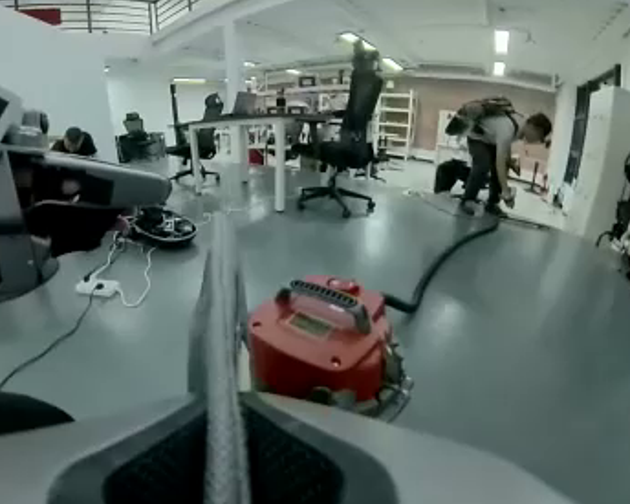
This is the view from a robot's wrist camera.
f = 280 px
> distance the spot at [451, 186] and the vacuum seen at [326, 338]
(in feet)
13.8
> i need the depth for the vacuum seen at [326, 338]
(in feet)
1.2
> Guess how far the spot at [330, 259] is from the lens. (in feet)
5.1
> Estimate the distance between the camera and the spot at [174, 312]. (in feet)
3.3
